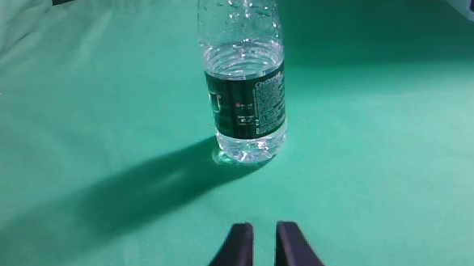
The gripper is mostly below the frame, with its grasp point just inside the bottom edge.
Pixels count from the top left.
lateral offset of the bottle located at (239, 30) from the gripper fingers?
left by 0.6 inches
From the tips of the fingers, how far forward along the approach axis is the bottle?
1) 6.9 inches
2) 32.4 inches
3) 19.4 inches
4) 11.6 inches
1
In the camera on the hand, the bottle is how much up or down from the gripper center line?
1) up by 2.0 inches
2) down by 2.0 inches
1
